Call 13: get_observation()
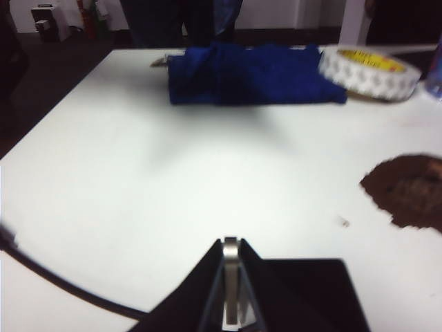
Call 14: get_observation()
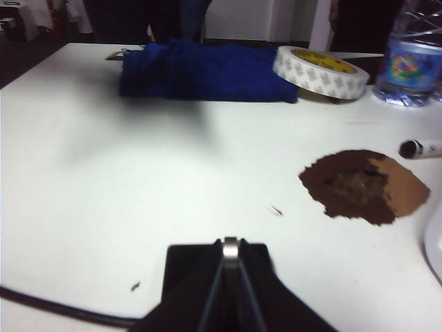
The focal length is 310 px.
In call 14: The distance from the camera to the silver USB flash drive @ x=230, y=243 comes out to 3.7 in.
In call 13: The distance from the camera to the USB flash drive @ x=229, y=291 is 3.7 in.
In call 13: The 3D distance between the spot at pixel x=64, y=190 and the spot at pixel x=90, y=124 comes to 4.2 in.
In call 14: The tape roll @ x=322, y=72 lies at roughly 13.2 in from the camera.
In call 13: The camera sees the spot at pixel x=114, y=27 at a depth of 136.2 in.
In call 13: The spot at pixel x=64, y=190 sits 9.4 in from the camera.
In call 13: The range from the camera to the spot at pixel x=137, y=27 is 29.7 in.
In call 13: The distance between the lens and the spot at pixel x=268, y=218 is 8.4 in.
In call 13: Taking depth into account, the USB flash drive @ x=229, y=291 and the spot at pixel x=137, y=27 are 30.8 in apart.
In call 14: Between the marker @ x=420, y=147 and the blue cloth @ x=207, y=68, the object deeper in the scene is the blue cloth.
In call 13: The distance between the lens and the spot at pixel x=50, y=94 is 86.7 in.
